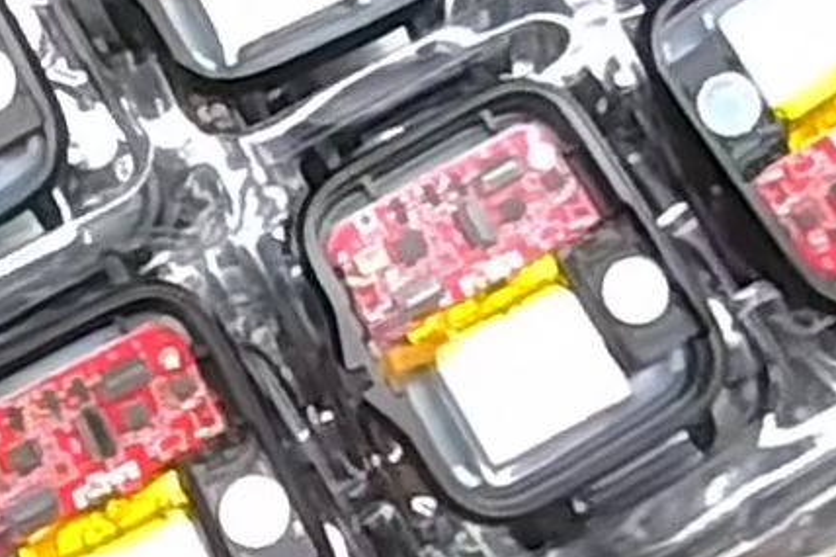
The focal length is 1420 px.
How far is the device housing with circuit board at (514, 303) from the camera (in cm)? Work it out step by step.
Edge pixels: (404, 124), (624, 481)
Real size ~ 4.8 cm
Apparent size = sqrt((624 - 404)**2 + (481 - 124)**2) = 419 px
Distance = focal length * real size / apparent size = 1420 * 4.8 / 419 = 16.3 cm
